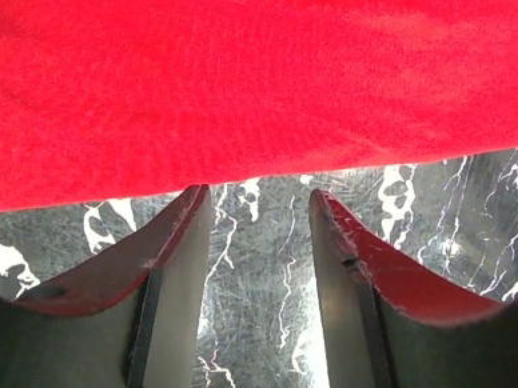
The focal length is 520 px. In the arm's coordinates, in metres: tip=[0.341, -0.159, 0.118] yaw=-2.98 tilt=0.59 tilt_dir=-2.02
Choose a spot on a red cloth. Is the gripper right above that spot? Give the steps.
Red cloth: pixel (99, 3)
Where the gripper would land: (184, 96)
Offset right in the image ≈ -0.033 m
Offset up in the image ≈ 0.044 m
Image right, in the arm's axes = (cos(yaw), sin(yaw)) = (cos(-2.98), sin(-2.98)) = (-0.987, -0.161)
Image up, in the arm's axes = (-sin(yaw), cos(yaw)) = (0.161, -0.987)
Move = offset right × image right + offset up × image up = -0.033 × (-0.987, -0.161) + 0.044 × (0.161, -0.987) = (0.040, -0.038) m
New position = tip + move = (0.341, -0.159) + (0.040, -0.038) = (0.381, -0.197) m
Length of the move = √(0.040² + (-0.038)²) = 0.055 m
Lined up (within 0.02 m)? 0.055 ≥ 0.02, so no
